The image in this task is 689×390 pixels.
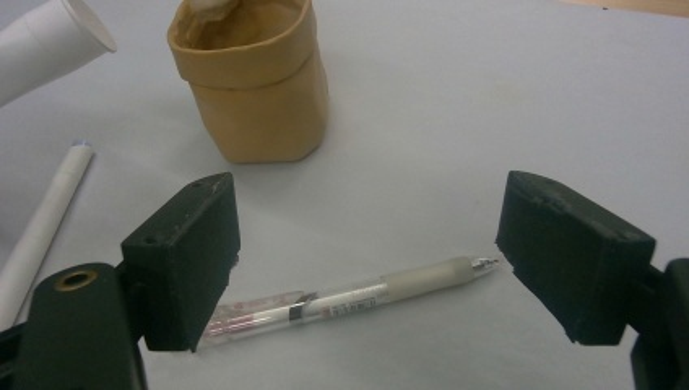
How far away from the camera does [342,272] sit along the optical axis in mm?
165

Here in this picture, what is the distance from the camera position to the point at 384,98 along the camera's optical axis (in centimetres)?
23.8

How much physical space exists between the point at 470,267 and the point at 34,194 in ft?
0.81

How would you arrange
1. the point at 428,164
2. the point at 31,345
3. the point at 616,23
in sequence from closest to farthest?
the point at 31,345, the point at 428,164, the point at 616,23

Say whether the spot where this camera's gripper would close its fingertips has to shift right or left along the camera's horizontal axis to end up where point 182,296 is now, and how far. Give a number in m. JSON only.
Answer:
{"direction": "left", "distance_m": 0.040}

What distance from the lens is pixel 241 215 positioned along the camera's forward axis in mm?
189

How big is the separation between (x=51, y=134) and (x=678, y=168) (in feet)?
1.26

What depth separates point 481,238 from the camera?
0.17 m

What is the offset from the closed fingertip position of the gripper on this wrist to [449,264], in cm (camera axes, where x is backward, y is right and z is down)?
(-4.1, 3.7, 2.4)

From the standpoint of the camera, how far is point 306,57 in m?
0.17

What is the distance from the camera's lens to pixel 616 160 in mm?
193

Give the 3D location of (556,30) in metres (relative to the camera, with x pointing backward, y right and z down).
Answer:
(-0.271, 0.164, -0.127)

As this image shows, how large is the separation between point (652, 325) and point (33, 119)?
346 millimetres

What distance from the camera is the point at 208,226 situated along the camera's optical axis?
3.11 inches

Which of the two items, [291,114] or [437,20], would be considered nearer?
[291,114]

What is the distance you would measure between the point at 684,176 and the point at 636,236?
0.17 m

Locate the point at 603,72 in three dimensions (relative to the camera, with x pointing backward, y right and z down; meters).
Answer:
(-0.237, 0.175, -0.083)

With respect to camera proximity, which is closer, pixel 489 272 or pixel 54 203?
pixel 489 272

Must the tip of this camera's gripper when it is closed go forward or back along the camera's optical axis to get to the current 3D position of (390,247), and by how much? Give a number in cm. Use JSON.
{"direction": "forward", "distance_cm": 5.9}

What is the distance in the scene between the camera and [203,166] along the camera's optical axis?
21.3 cm

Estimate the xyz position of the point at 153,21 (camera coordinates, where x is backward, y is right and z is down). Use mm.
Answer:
(-329, -179, -162)

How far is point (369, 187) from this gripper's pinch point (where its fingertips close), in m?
0.08

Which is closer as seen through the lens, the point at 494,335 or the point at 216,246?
the point at 216,246

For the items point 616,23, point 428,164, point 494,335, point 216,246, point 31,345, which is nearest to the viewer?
point 31,345

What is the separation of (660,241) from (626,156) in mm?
53

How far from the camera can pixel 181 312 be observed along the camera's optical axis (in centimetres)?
6.8

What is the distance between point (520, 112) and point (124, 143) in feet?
0.84
